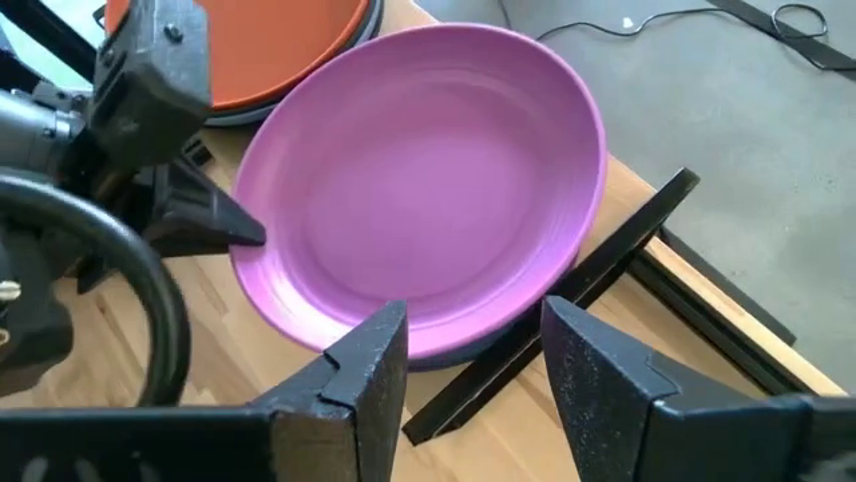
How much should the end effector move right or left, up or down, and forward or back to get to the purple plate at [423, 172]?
To get to the purple plate at [423, 172]: 0.018m left, 0.007m up and 0.145m forward.
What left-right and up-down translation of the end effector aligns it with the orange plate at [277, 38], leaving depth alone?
Go 0.125m left and 0.084m up.
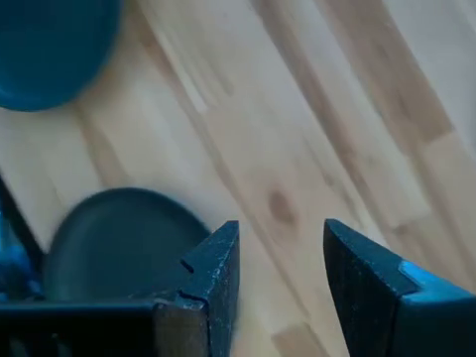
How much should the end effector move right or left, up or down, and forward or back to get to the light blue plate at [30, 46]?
To get to the light blue plate: 0.233m left, 0.068m up and 0.247m forward.
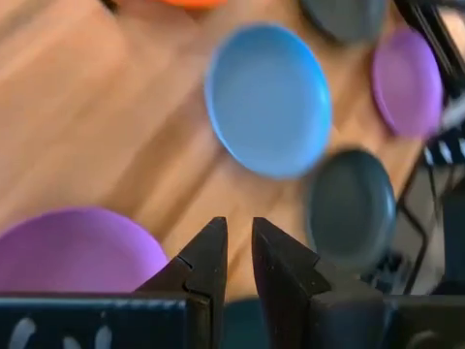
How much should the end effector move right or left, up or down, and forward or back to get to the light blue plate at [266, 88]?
To get to the light blue plate at [266, 88]: 0.061m right, 0.022m up and 0.353m forward.
